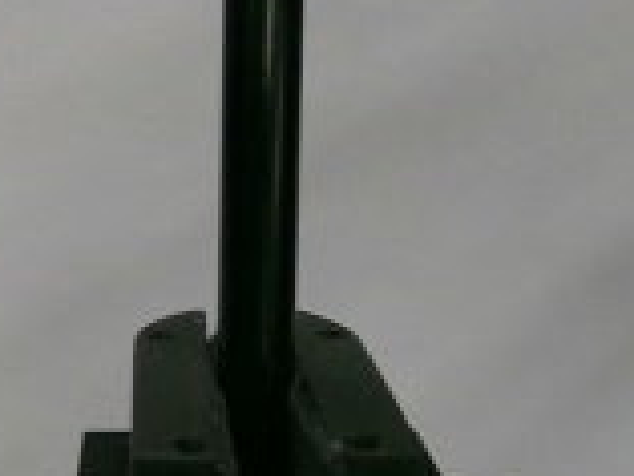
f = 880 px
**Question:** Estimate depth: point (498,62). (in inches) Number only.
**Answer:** 12.0

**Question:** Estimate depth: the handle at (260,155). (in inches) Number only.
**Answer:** 3.2

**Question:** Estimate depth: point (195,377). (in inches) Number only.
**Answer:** 3.2

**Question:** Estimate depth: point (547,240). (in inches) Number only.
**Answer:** 9.8

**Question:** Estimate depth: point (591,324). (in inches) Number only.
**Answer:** 9.1

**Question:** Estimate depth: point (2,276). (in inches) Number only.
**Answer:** 8.8

